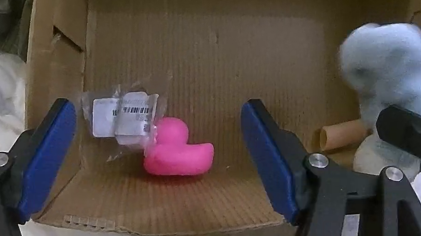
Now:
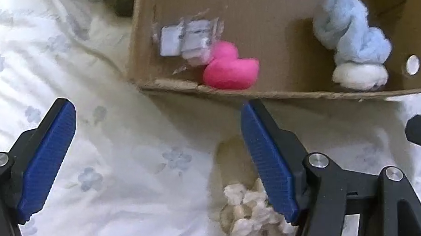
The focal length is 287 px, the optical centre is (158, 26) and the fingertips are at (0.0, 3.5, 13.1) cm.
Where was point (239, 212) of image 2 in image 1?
out of view
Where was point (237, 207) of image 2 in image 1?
out of view
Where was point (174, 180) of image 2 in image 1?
out of view
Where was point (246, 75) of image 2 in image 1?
[197, 167]
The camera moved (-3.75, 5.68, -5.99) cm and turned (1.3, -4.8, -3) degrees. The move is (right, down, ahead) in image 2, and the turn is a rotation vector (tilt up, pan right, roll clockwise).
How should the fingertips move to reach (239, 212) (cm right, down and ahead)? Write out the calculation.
In image 1: out of view, so can't triangulate
Depth by eye: about 17.4 cm
Right of the camera: about 6.0 cm
Down from the camera: about 13.9 cm
From the fingertips = (right, down, depth) - fingertips = (6.0, 13.9, 17.4) - (0.0, 3.5, 13.1) = (6.0, 10.4, 4.3) cm
Is that point where the fingertips would close? no
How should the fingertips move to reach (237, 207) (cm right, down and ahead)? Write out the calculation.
In image 1: out of view, so can't triangulate
Depth by eye: about 17.7 cm
Right of the camera: about 5.9 cm
Down from the camera: about 13.5 cm
From the fingertips = (right, down, depth) - fingertips = (5.9, 13.5, 17.7) - (0.0, 3.5, 13.1) = (5.9, 10.0, 4.6) cm
Is that point where the fingertips would close? no
